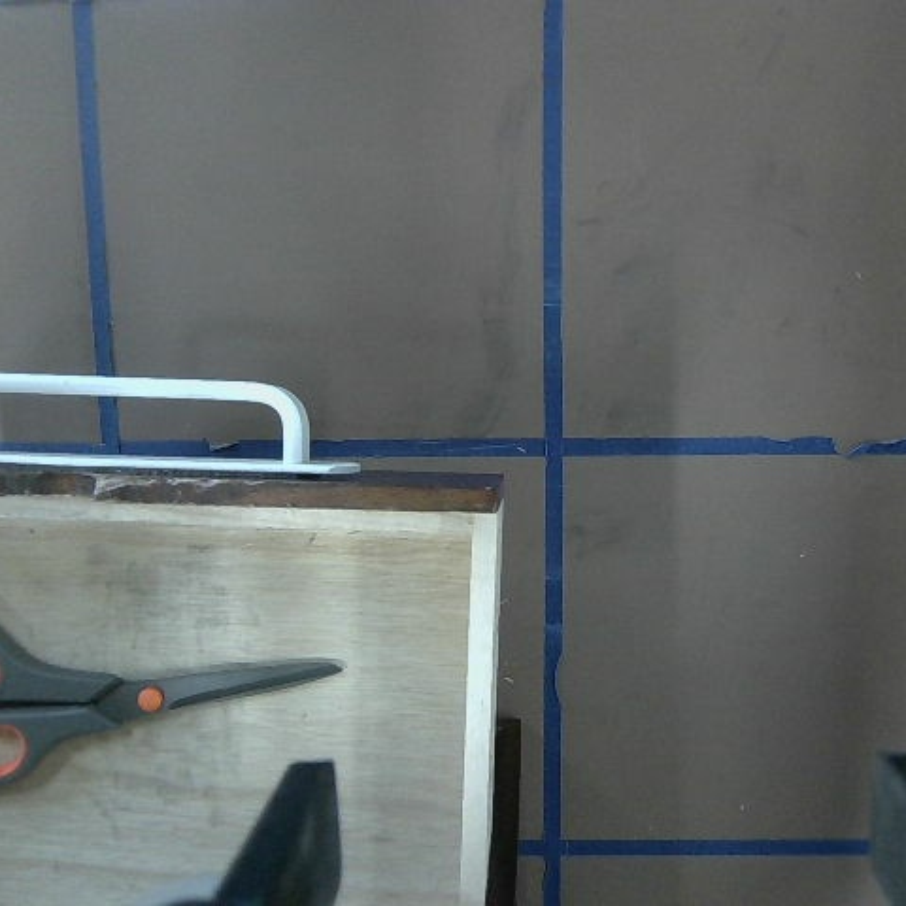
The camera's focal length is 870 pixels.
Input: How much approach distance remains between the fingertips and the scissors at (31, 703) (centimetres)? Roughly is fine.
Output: 20 centimetres
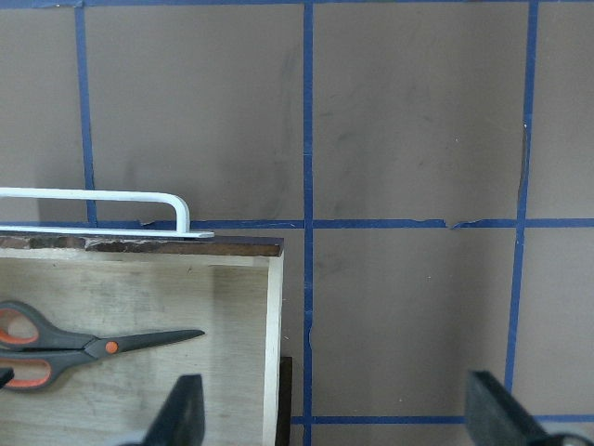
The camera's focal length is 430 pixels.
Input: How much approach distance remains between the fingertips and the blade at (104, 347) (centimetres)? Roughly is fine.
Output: 20 centimetres
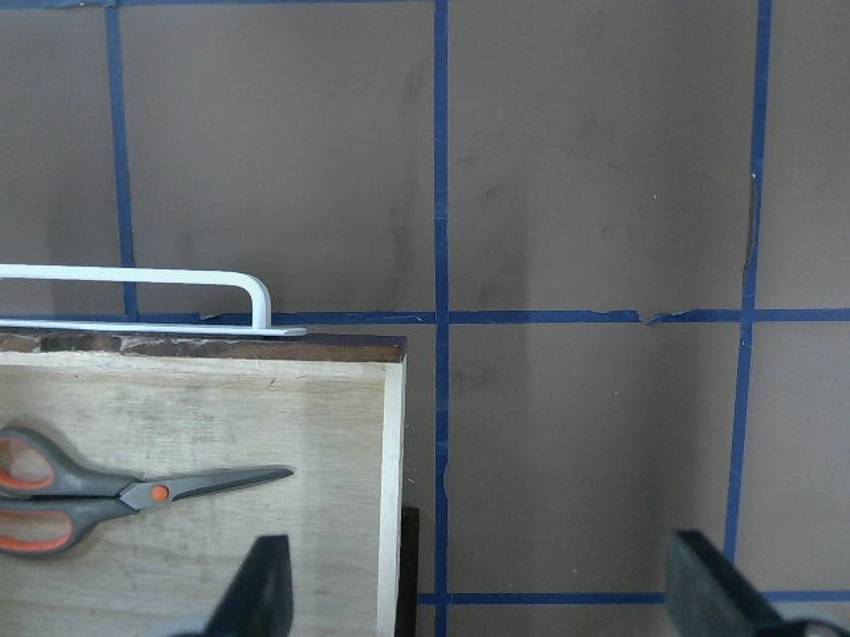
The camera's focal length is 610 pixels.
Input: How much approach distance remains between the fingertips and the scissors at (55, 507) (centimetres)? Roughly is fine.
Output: 19 centimetres
